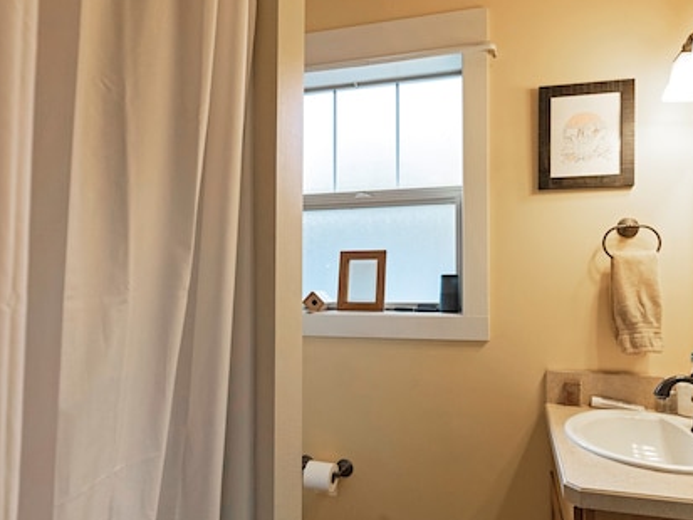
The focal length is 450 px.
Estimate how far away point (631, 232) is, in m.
1.56
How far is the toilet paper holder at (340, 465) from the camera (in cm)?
177.2
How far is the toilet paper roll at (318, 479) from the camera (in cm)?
167.3
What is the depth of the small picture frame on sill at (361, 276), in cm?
191.0
